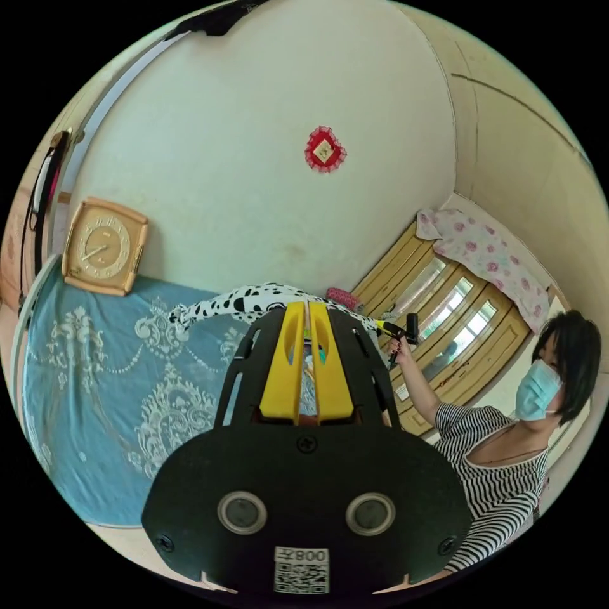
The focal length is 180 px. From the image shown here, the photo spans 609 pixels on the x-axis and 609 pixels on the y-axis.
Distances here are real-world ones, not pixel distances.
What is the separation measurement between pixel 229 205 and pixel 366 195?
1.074 metres

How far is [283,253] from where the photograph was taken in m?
1.228

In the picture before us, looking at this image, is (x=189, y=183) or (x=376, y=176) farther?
(x=376, y=176)

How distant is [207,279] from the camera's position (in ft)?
3.268

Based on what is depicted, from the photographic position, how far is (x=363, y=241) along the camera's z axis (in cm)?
166.9

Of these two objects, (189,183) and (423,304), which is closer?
(189,183)

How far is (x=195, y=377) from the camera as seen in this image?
0.602 metres

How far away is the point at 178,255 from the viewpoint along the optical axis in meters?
0.785

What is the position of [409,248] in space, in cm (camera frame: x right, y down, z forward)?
(123.1, -73.9, 187.2)

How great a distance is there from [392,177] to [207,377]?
1945 mm

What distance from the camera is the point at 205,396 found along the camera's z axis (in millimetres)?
573

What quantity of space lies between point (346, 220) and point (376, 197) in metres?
0.374

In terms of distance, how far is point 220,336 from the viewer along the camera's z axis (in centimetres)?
86.5

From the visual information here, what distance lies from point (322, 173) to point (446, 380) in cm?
220.8

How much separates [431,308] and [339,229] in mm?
1331

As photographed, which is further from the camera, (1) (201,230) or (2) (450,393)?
(2) (450,393)

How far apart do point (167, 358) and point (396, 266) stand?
224.8 centimetres

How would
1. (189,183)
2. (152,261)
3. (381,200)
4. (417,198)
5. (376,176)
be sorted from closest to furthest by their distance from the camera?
(189,183) → (152,261) → (376,176) → (381,200) → (417,198)

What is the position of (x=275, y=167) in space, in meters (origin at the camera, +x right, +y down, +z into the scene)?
(-0.172, -0.740, 0.748)

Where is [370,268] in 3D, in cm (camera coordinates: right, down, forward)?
(81.9, -53.1, 219.2)

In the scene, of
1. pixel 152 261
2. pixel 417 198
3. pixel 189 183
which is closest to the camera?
pixel 189 183

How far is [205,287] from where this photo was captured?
3.380 ft

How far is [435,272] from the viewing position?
5.581 ft
